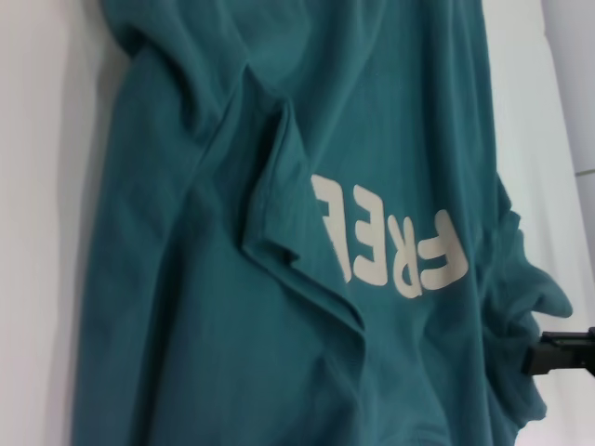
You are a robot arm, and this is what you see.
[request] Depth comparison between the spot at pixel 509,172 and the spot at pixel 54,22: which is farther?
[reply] spot at pixel 509,172
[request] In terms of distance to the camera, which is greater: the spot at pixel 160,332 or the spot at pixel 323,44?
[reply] spot at pixel 323,44
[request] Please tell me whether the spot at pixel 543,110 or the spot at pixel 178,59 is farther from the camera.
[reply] spot at pixel 543,110
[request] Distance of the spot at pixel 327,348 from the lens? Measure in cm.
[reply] 25.8
